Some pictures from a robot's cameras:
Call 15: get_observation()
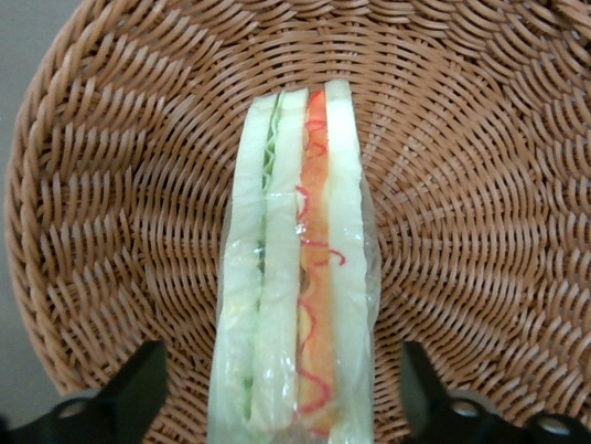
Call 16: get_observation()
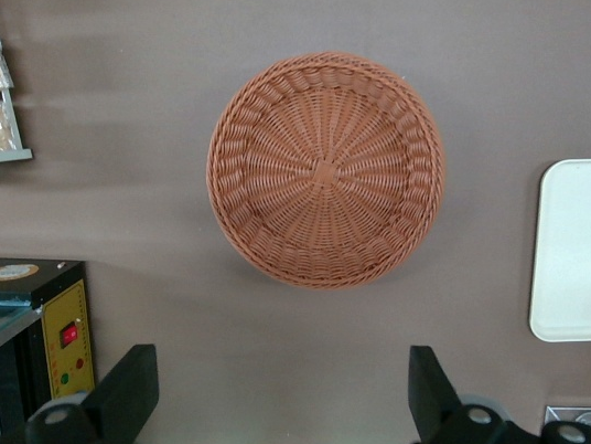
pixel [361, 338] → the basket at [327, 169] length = 25.9 cm
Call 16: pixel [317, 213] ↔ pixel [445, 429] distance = 48.5 cm
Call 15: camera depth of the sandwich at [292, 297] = 13.5 cm
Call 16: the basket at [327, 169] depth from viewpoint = 56.5 cm
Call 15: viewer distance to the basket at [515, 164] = 20.6 cm
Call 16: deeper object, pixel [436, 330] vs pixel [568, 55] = pixel [436, 330]
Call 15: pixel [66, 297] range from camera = 21.0 cm
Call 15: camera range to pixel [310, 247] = 14.3 cm
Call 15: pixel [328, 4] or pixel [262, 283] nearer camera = pixel [262, 283]
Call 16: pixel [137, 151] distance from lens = 59.2 cm
